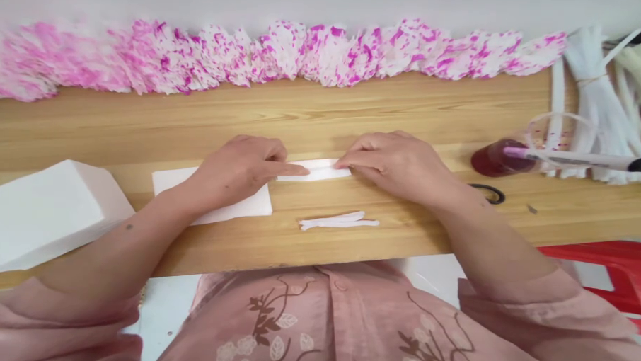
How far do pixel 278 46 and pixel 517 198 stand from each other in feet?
1.286

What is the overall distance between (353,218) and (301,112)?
0.200 metres

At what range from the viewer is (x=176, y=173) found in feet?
0.865

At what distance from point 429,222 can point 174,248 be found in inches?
12.11

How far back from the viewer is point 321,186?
0.929 ft

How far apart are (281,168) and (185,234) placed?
0.158 metres

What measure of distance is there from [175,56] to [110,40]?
6.1 centimetres

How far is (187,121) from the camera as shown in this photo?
0.294 m

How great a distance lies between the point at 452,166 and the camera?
31.6cm

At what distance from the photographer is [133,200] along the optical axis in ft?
0.813

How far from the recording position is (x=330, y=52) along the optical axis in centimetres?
28.9

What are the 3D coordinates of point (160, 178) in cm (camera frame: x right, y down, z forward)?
(-20.1, -0.4, 25.8)

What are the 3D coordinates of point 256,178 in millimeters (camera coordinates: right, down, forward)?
(-64, -3, 215)

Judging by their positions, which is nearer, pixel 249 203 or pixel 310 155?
pixel 249 203

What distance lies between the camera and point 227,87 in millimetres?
311

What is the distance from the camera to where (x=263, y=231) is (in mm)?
259

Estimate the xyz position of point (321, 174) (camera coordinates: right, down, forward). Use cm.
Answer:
(0.0, -0.9, 28.5)

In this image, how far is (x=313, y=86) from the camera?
326 millimetres

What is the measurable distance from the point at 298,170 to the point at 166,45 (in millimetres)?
245
